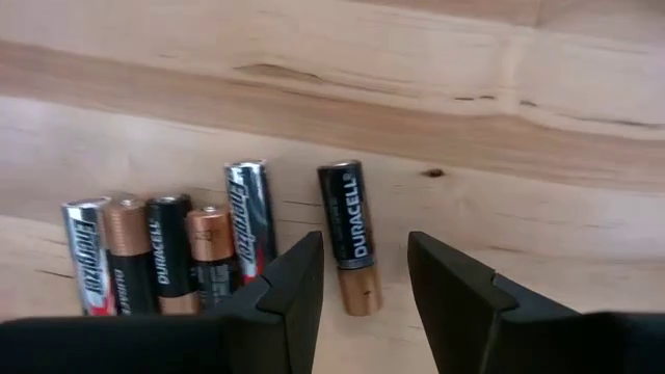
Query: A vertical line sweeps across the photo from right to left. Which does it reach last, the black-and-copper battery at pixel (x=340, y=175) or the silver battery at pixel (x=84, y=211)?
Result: the silver battery
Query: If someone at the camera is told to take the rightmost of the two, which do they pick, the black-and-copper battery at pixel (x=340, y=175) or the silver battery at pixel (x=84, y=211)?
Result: the black-and-copper battery
